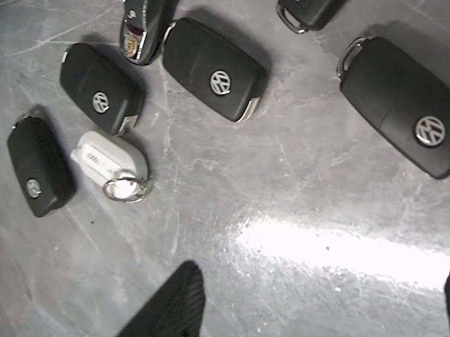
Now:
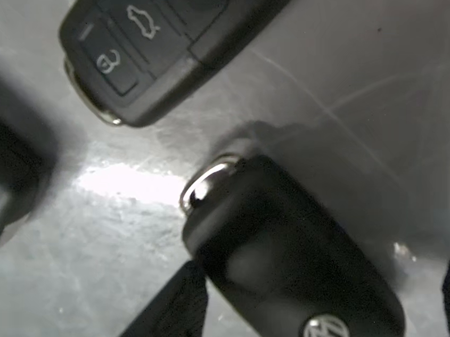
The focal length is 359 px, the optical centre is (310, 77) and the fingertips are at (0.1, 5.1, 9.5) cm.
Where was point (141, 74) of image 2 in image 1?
out of view
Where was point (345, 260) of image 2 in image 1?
[434, 85]
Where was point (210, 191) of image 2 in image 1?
[351, 63]
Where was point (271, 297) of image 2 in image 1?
[391, 113]
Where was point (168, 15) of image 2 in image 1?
out of view
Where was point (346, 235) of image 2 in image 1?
[438, 79]
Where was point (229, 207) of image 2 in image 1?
[362, 61]
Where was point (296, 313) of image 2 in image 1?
[409, 119]
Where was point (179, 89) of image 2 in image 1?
[334, 0]
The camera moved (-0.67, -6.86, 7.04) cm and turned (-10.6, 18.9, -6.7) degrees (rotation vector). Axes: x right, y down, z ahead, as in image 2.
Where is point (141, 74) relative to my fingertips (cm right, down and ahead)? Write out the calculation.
In image 1: out of view, so can't triangulate
Estimated depth ≈ 8.3 cm
Right of the camera = (x − centre x) × depth / focal length = (141 − 310) × 8.3 / 359 = -3.9 cm
Down from the camera = (y − centre y) × depth / focal length = (74 − 77) × 8.3 / 359 = -0.1 cm
Offset = (right, down, depth) − fingertips = (-3.9, -0.1, 8.3) − (0.1, 5.1, 9.5) = (-4.0, -5.2, -1.2) cm
Would closing now pinch that exact spot? no
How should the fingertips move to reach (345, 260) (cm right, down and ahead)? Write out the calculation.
In image 1: (434, 85)
Lens distortion: small
With the camera's turn undone = (434, 85) rotated by (10.6, -18.9, 6.7) degrees = (314, 26)
Disparity in y = 26 − 260 = -234 px
Pixels from centre = 26 − 77 = -51 px
Depth = (focal length × move down − pixels from centre × move ahead) / disparity = (359 × (-6.86) − (-51) × 7.04) / (-234) = (-2462.74 − (-359.04)) / (-234) = -2103.7 / (-234) = 9.0 cm
Right of the camera ≈ 0.9 cm
Down from the camera ≈ 4.3 cm
Offset = (right, down, depth) − fingertips = (0.9, 4.3, 9.0) − (0.1, 5.1, 9.5) = (0.8, -0.8, -0.5) cm
Would closing now pinch that exact spot? yes
